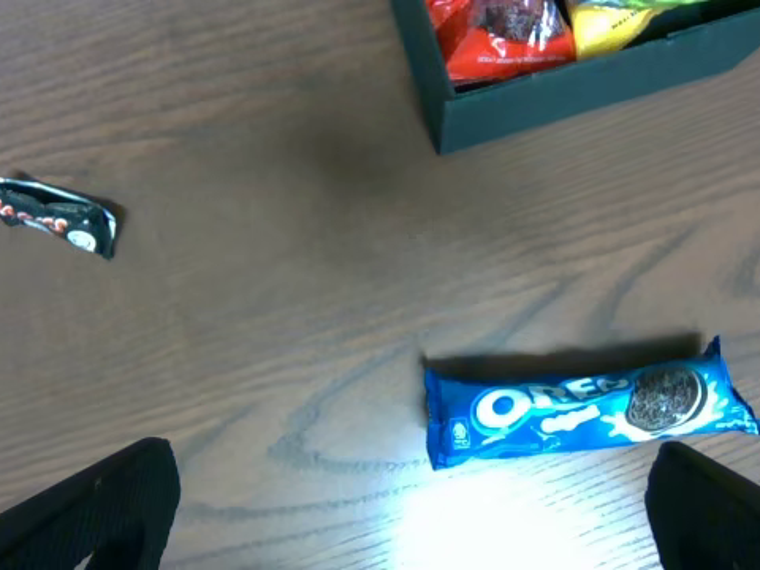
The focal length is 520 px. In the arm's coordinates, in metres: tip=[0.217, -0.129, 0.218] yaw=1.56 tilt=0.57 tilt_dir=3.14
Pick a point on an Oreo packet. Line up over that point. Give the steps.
Oreo packet: pixel (556, 414)
Where the gripper would land: (405, 381)
Offset right in the picture ≈ 0.082 m
Offset up in the picture ≈ -0.014 m
Picture right, in the arm's axes = (cos(yaw), sin(yaw)) = (cos(1.56), sin(1.56)) = (0.011, 1.000)
Picture up, in the arm's axes = (-sin(yaw), cos(yaw)) = (-1.000, 0.011)
Move = offset right × picture right + offset up × picture up = 0.082 × (0.011, 1.000) + (-0.014) × (-1.000, 0.011) = (0.015, 0.082) m
New position = tip + move = (0.217, -0.129) + (0.015, 0.082) = (0.232, -0.047) m
Length of the move = √(0.015² + 0.082²) = 0.083 m
Lined up already (within 0.02 m)? 0.083 ≥ 0.02, so no
